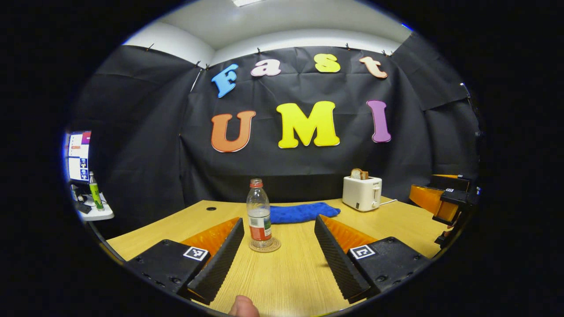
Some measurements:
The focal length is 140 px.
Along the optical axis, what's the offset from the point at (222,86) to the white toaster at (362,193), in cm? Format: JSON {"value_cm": -35}
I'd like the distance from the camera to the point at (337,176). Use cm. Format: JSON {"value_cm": 71}
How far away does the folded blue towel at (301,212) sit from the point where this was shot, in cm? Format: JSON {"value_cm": 51}
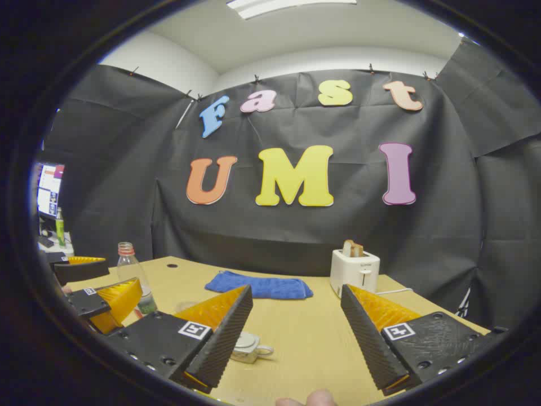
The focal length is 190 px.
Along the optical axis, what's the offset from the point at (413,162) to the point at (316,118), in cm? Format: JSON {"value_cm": 26}
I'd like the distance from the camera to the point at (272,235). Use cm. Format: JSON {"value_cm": 78}
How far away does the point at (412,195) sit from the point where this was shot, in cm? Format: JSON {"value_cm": 55}
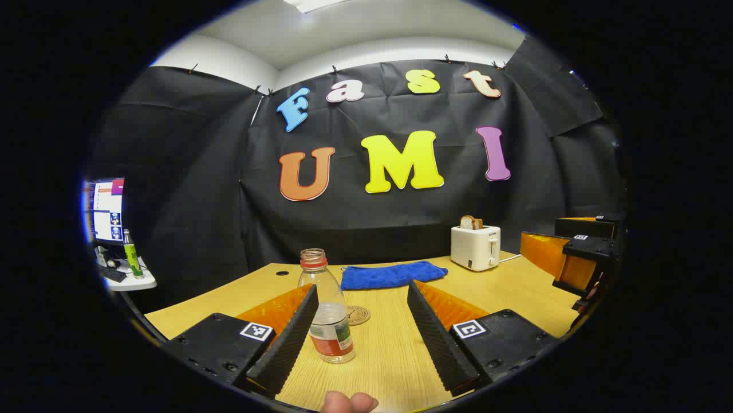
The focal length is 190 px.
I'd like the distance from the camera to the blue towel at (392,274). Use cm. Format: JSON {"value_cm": 52}
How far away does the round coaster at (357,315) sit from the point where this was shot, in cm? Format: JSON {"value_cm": 34}
